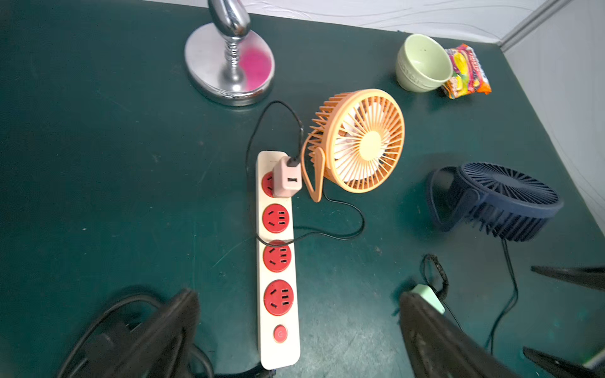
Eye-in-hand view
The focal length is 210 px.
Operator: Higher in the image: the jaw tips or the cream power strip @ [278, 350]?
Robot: the jaw tips
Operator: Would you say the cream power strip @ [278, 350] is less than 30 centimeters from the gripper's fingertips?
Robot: yep
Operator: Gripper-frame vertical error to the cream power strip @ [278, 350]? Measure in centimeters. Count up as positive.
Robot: -17.3
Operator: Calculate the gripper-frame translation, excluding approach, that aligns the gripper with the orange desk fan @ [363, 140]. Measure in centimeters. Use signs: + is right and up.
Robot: +8.2, +1.1
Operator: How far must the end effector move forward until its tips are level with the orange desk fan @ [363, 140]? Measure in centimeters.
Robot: 20.4
